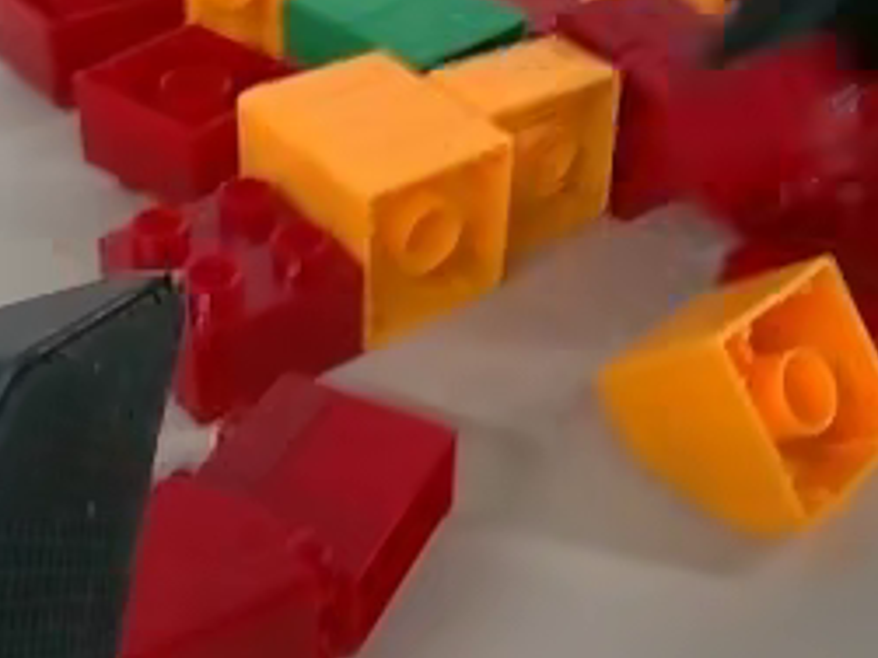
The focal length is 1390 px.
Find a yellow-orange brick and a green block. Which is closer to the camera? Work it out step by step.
Yellow-orange brick: at (383, 159), depth: about 21.1 cm
Green block: at (397, 8), depth: about 26.2 cm
Comparison: 21.1 < 26.2
Answer: yellow-orange brick
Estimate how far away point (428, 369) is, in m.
0.224
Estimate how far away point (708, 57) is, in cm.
24.8
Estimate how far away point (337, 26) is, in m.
0.256
